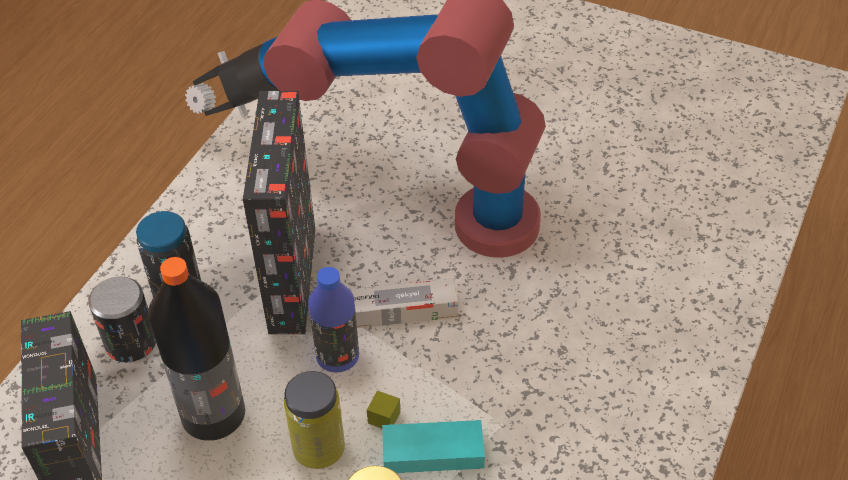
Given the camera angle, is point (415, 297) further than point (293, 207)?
Yes

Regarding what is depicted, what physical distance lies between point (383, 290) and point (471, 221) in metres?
0.189

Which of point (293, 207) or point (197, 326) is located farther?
point (293, 207)

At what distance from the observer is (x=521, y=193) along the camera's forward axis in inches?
68.14

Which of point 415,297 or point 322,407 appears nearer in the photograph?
point 322,407

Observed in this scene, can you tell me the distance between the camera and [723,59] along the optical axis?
81.57 inches

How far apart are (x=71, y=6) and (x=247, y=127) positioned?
5.431 feet

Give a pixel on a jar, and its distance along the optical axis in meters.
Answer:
(314,419), 1.449 meters

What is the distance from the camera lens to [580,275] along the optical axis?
1.750 m

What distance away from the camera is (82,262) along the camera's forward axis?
2.738 meters

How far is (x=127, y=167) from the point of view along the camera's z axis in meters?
2.943

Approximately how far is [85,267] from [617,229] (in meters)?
1.428

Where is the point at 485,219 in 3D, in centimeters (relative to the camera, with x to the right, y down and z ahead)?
(9.2, -3.1, 175.5)

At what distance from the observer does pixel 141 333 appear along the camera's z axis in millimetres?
1622

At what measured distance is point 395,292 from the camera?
66.26 inches

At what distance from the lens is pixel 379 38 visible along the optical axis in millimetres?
1589

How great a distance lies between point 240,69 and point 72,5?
6.100 ft

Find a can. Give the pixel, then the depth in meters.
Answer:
(122, 319), 1.580 meters

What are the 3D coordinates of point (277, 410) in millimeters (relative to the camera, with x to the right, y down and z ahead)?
(-200, 233, 1598)
